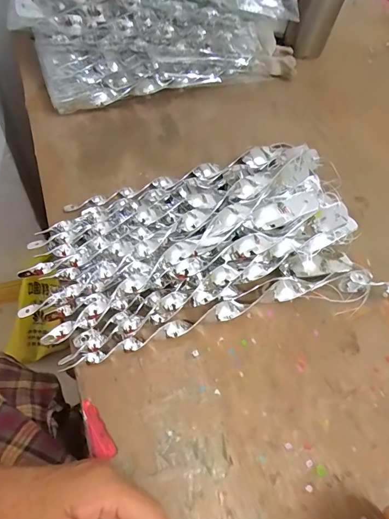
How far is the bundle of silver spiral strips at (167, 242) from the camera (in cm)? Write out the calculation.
Opposite edges: (18, 314), (346, 208)
Actual size: about 34.3 cm
Apparent size = sqrt((346 - 18)^2 + (314 - 208)^2) = 345 px
Focal length: about 360 px
Depth = focal length * actual size / apparent size = 360 * 34.3 / 345 = 35.8 cm
